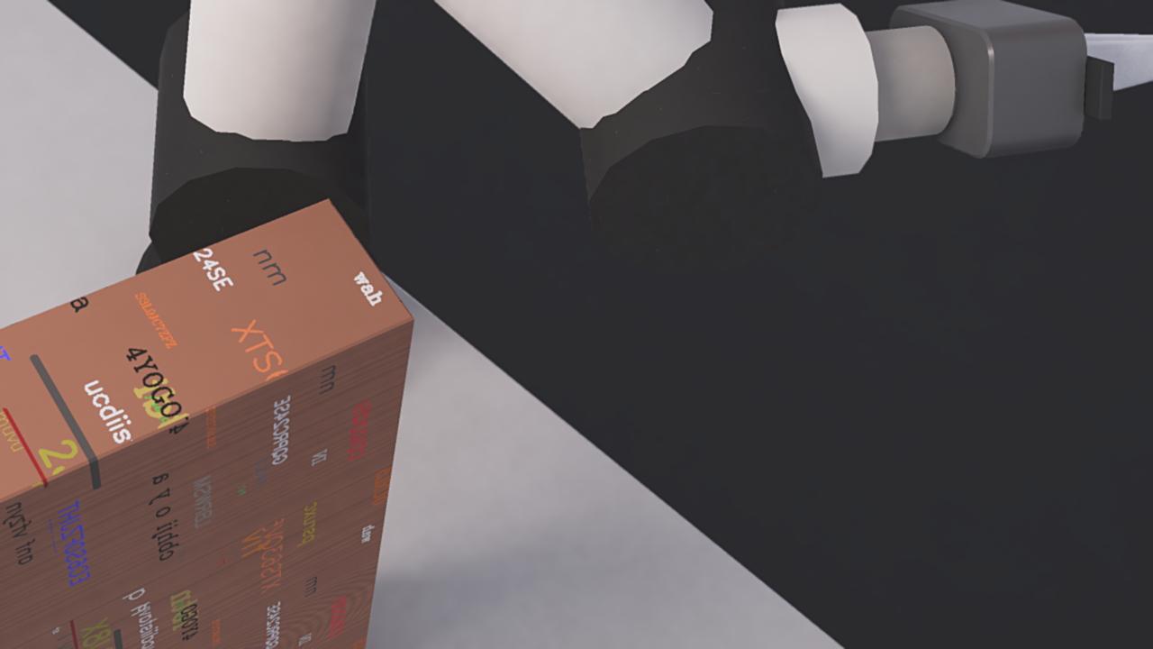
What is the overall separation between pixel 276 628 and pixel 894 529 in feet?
4.538

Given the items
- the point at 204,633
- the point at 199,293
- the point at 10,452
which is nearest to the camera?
the point at 10,452

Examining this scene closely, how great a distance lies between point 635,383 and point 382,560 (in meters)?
1.207

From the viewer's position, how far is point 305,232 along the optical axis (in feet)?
1.784

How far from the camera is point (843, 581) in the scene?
74.68 inches

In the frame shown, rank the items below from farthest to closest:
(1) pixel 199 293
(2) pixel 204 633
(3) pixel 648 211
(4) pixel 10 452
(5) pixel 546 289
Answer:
1. (5) pixel 546 289
2. (3) pixel 648 211
3. (2) pixel 204 633
4. (1) pixel 199 293
5. (4) pixel 10 452

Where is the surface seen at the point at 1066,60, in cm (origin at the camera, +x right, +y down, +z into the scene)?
(20.4, -11.0, 69.3)

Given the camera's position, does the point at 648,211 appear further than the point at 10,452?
Yes

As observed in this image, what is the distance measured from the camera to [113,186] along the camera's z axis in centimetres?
91.4

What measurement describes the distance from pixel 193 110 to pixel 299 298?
21.8cm

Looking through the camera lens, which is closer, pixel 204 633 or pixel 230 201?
pixel 204 633

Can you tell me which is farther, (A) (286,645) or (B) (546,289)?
(B) (546,289)

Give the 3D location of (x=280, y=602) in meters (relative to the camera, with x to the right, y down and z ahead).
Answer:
(-0.114, 0.107, 0.643)

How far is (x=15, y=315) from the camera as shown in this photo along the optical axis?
85.6cm

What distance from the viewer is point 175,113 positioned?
2.394ft

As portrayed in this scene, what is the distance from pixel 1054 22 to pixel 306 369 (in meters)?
0.365

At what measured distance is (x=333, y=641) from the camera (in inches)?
27.86

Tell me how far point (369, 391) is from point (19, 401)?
0.114 metres

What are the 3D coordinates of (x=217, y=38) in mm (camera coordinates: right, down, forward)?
(-144, -115, 669)

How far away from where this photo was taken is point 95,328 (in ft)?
1.671

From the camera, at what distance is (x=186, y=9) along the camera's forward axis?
2.235 m

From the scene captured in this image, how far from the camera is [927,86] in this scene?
0.707 m

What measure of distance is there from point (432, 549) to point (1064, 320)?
5.037 feet
